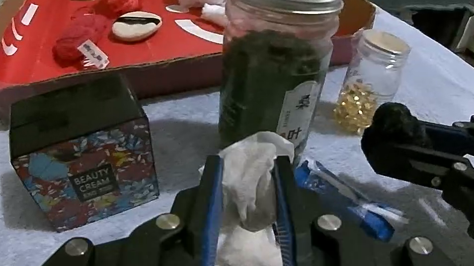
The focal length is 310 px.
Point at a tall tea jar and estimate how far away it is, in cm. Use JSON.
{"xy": [283, 4], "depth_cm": 12.1}
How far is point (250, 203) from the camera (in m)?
0.108
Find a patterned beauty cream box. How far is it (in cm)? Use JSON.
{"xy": [79, 143], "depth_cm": 11.6}
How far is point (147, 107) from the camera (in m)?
0.225
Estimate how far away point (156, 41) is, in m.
0.303
